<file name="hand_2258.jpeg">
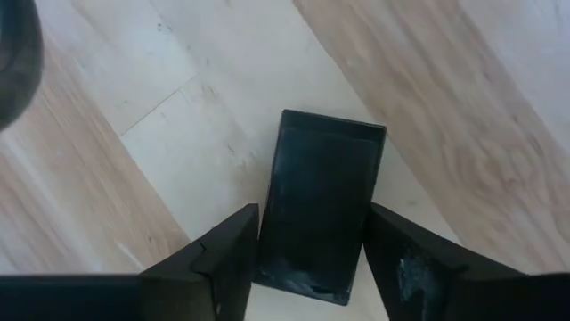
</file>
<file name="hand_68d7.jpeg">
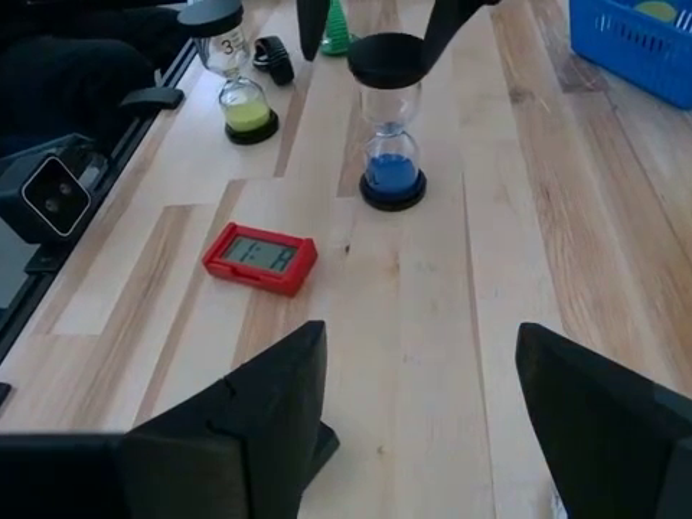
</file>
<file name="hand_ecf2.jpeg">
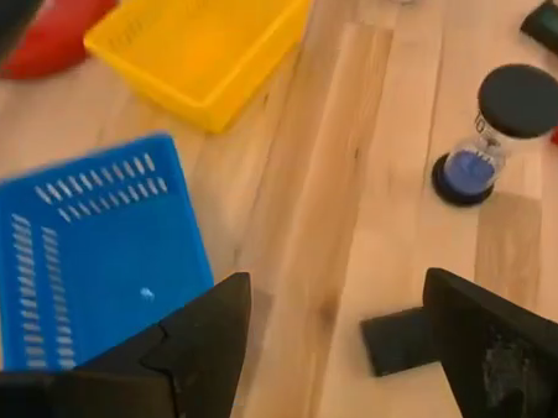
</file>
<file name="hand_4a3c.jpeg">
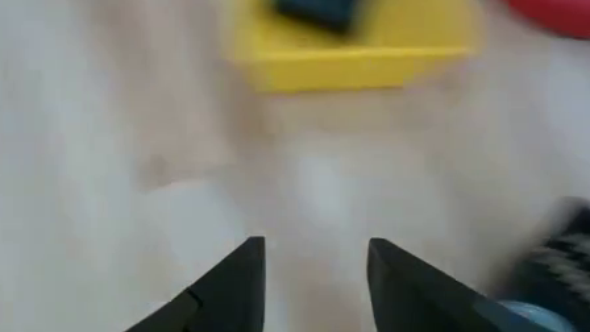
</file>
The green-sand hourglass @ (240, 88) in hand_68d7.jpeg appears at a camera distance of 38 centimeters.
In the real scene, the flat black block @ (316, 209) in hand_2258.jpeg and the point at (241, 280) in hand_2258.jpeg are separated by 3 centimeters, point to point.
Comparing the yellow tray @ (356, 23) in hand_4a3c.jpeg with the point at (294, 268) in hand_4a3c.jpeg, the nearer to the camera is the point at (294, 268) in hand_4a3c.jpeg.
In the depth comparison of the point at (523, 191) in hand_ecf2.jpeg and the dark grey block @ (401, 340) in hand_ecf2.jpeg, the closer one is the dark grey block @ (401, 340) in hand_ecf2.jpeg.
